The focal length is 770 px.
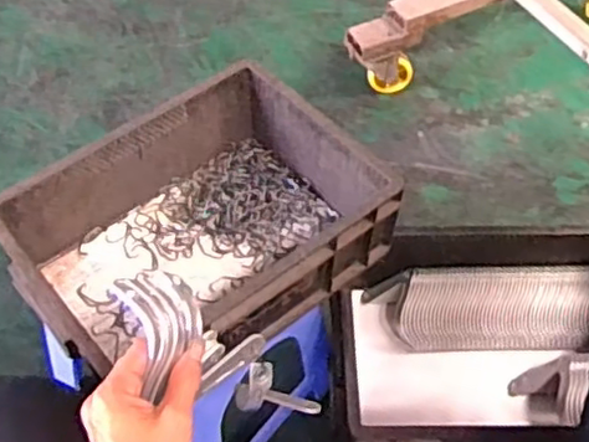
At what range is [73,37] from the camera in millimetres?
1475

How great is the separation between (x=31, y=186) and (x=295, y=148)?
287mm

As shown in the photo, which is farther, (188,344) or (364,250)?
(364,250)

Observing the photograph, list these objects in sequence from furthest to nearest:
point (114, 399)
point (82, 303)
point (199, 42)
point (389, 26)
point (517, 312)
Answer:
point (199, 42) → point (389, 26) → point (517, 312) → point (82, 303) → point (114, 399)

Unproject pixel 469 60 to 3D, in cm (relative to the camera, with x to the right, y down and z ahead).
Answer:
(31.9, -29.6, 141.9)

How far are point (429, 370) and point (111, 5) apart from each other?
101.2cm

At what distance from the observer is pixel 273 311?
0.747 metres

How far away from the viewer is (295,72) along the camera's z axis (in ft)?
4.706

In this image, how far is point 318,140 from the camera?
820 mm

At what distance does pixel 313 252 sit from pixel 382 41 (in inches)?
25.68

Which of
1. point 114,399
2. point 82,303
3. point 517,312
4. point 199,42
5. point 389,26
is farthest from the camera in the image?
point 199,42

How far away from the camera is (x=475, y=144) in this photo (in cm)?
130.3

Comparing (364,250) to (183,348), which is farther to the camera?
(364,250)

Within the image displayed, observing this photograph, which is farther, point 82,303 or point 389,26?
point 389,26

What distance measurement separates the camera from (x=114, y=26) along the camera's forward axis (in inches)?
58.32

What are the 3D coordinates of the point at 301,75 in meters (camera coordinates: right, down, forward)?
(0.012, -0.274, 1.432)

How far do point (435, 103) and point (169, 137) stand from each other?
65.6cm

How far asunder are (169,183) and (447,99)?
0.661 m

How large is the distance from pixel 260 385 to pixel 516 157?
2.751 ft

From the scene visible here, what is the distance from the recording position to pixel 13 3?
1539mm

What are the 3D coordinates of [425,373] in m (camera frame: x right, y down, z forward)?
(0.152, 0.177, 0.910)

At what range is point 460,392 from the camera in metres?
0.897

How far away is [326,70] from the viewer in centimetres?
143.3
